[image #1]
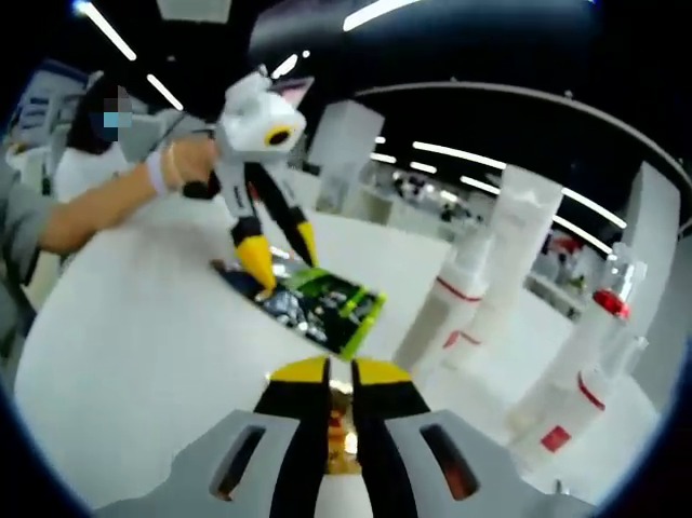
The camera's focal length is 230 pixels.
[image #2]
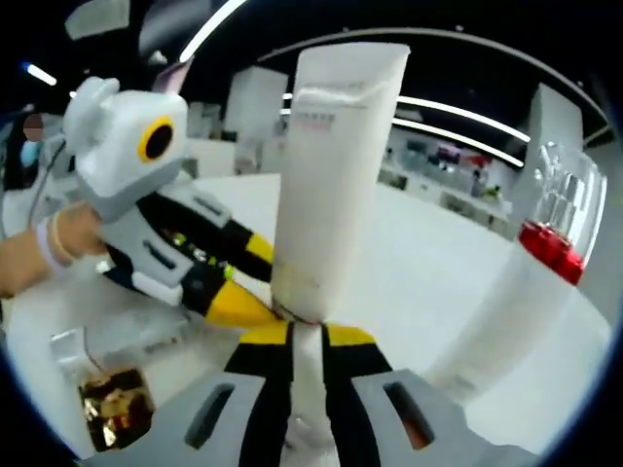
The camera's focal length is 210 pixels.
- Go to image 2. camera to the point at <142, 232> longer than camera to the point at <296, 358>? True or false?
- False
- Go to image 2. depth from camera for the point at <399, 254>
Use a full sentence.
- The point at <399, 254> appears at a camera distance of 30.1 cm.
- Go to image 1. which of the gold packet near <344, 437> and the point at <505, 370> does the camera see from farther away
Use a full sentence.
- Out of the gold packet near <344, 437> and the point at <505, 370>, the one further from the camera is the point at <505, 370>.
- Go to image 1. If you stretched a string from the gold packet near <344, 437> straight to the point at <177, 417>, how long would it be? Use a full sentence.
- The distance separating the gold packet near <344, 437> and the point at <177, 417> is roughly 9.4 cm.
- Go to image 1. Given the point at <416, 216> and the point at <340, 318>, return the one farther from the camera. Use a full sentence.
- Comparing the point at <340, 318> and the point at <416, 216>, the more distant object is the point at <416, 216>.
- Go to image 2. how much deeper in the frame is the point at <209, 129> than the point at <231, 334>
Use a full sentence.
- The distance from the camera to the point at <209, 129> exceeds that to the point at <231, 334> by 385.6 cm.
